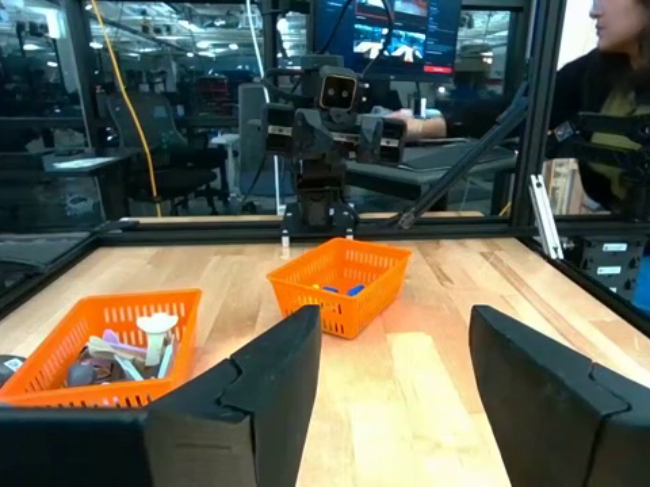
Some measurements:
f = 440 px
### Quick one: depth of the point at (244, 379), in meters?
~0.068 m

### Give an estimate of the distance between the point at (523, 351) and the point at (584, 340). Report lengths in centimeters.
~45.6 cm

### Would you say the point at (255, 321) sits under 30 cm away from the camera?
no

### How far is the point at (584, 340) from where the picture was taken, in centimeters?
~45.3 cm

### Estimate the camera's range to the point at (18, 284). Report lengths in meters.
~0.588 m

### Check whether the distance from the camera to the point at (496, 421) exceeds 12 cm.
no

